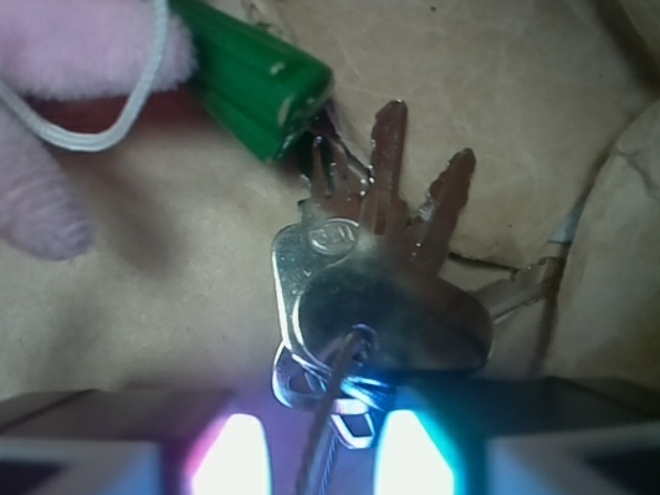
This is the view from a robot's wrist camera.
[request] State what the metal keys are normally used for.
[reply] They are normally used to open and close locks.
[request] From the camera, how far is the silver keys at (372, 265)? No need to be exact. Reply in plain English.
[reply] Somewhere near 69 mm.
[request] Find the distance between point (413, 1) and the camera. No need to be exact. Reply in plain English.
[reply] Around 82 mm.
[request] Please tell me the depth of point (19, 365) as seen from the camera. No need to be exact. Reply in plain English.
[reply] Looks like 65 mm.
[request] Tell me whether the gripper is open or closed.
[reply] Partly open
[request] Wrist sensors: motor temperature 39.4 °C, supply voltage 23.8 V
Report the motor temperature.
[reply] 39.4 °C
[request] Which is farther from the spot the photo was taken from, point (65, 244) or point (497, 161)? Reply in plain English.
[reply] Point (497, 161) is the more distant one.
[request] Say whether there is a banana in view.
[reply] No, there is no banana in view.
